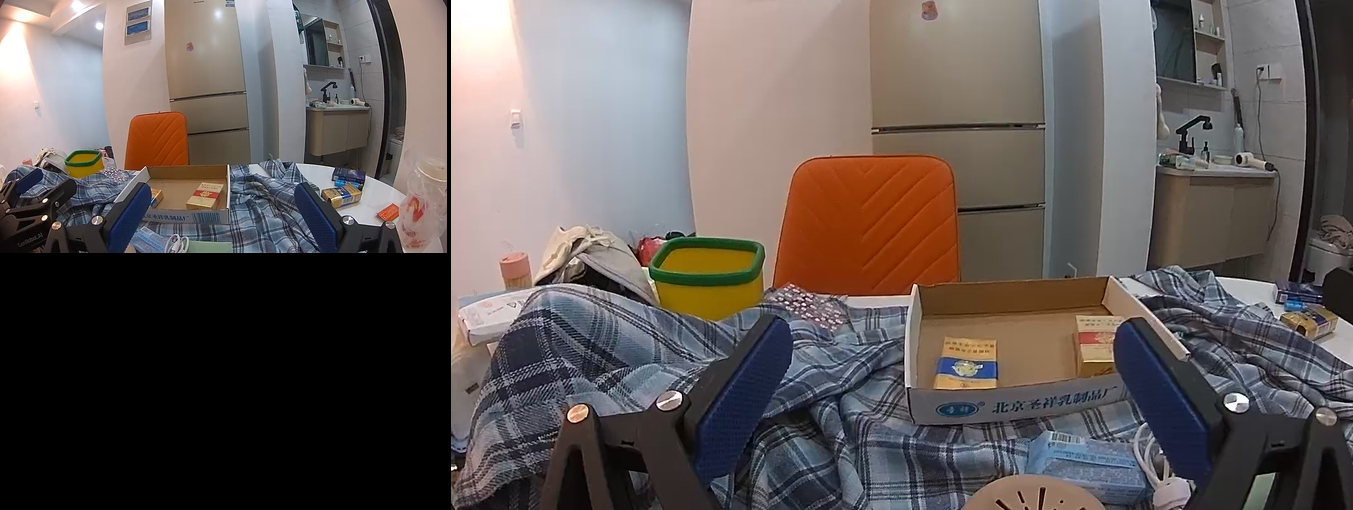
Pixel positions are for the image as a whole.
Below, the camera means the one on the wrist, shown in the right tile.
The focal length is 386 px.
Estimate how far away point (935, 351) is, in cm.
36.7
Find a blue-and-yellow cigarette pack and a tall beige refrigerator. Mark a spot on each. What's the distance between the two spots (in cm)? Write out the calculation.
Blue-and-yellow cigarette pack: at (966, 365), depth ≈ 31.4 cm
Tall beige refrigerator: at (955, 69), depth ≈ 106.7 cm
Offset across the image ≈ 52.7 cm
Depth offset = 106.7 - 31.4 = 75.3 cm
Straight-line distance = √(offset across the image² + depth offset²) = √(52.7² + 75.3²) = 91.9 cm
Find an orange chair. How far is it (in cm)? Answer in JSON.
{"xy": [870, 221], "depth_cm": 70.9}
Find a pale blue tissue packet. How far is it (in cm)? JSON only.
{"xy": [1084, 469], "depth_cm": 18.3}
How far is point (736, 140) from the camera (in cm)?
148.8
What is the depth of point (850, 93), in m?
1.522
